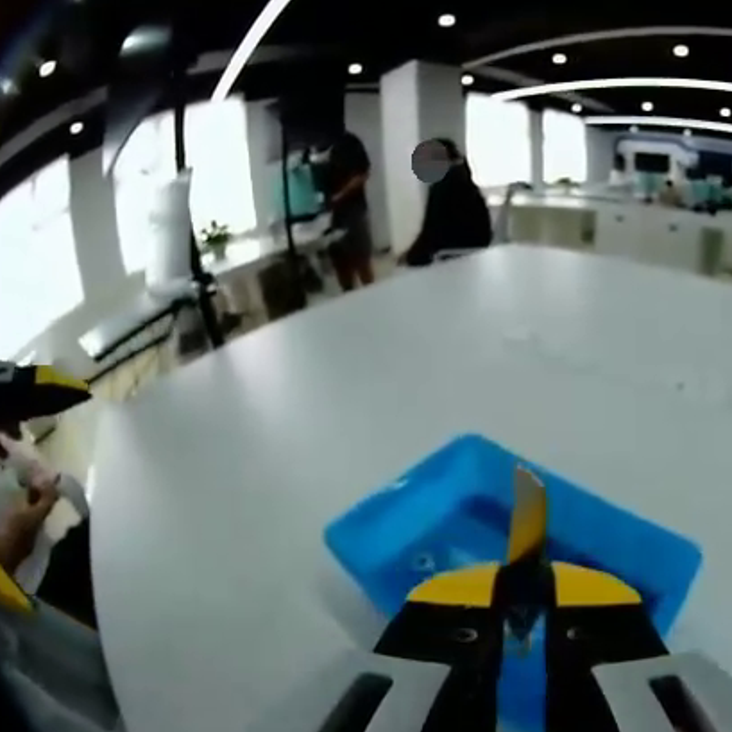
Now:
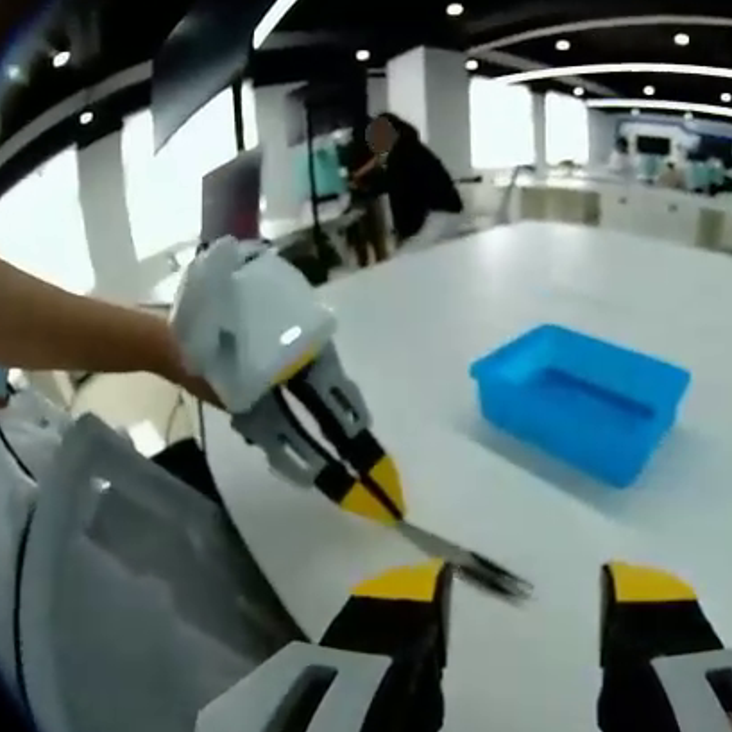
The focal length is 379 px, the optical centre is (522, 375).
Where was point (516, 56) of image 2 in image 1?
[511, 71]
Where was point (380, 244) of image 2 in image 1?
[366, 265]
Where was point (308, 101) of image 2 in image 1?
[283, 117]
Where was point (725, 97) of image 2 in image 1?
[725, 112]
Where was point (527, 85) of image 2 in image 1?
[523, 101]
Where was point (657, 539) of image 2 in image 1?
out of view
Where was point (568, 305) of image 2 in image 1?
[531, 369]
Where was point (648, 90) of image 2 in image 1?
[647, 106]
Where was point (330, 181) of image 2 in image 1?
[304, 201]
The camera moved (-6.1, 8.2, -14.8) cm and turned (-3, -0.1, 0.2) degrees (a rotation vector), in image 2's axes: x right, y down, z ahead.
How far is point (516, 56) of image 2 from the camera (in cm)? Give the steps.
In image 1: (511, 71)
Lens distortion: too large to triangulate
Depth: about 328.6 cm
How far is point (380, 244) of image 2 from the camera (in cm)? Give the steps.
In image 1: (366, 265)
Lens distortion: too large to triangulate
Depth: about 241.6 cm
